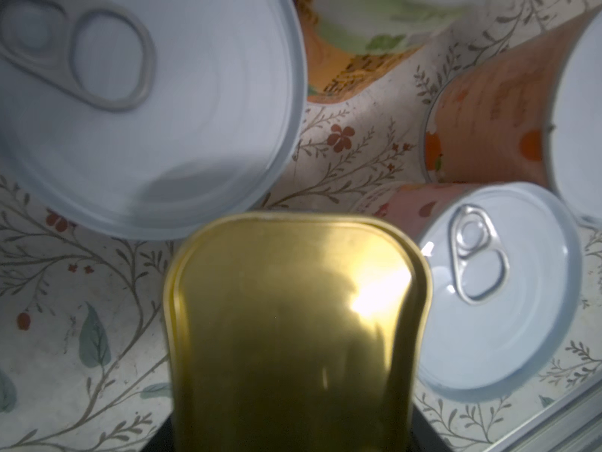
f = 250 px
Find out if the spot at (318, 193) is farther than 6.3 cm from the camera
a: Yes
b: No
-> a
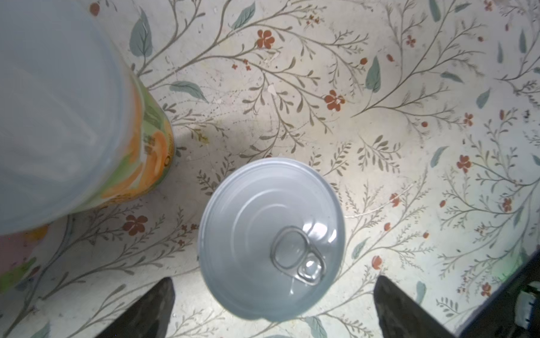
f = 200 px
Find out if the spot at (148, 56) is farther than 29 cm from the camera
a: Yes
b: No
-> b
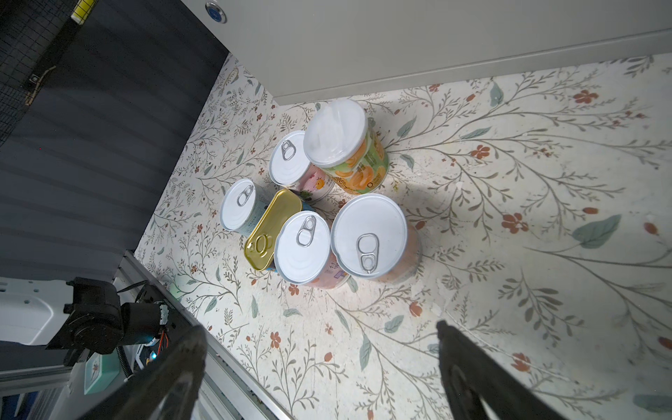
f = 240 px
Find out if the gold-topped tin seen at (273, 228) is farther than 70 cm from the camera
a: No
b: Yes
-> a
